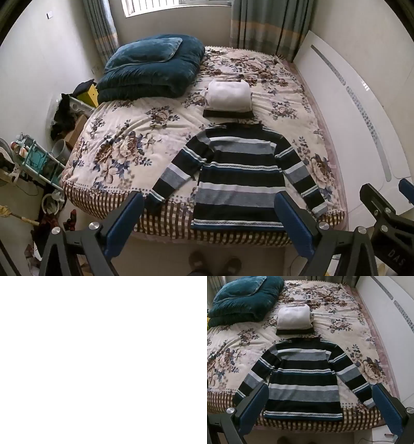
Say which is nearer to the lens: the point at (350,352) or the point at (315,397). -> point at (315,397)
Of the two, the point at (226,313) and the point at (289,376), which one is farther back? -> point at (226,313)
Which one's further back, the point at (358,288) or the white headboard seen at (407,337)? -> point at (358,288)
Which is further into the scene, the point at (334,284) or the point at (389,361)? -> point at (334,284)
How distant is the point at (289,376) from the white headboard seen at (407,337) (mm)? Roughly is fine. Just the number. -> 748
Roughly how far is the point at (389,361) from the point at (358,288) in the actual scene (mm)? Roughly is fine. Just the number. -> 1070
